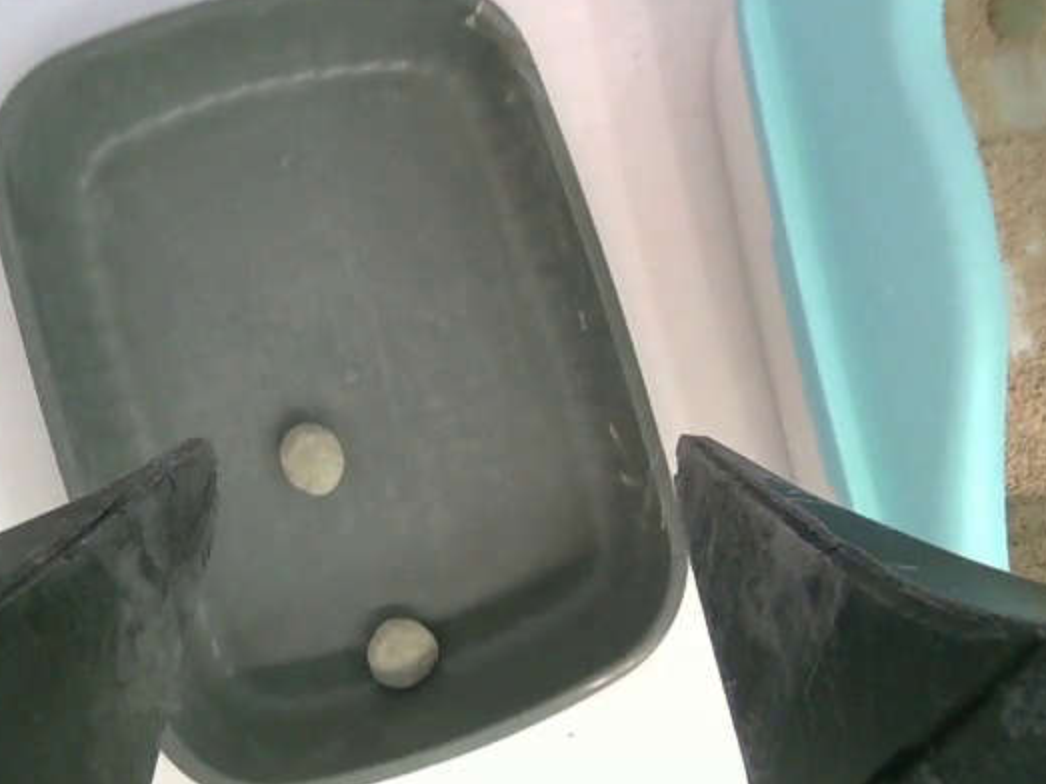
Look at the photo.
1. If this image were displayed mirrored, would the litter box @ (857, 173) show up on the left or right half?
left
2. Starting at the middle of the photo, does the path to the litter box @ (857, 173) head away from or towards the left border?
away from
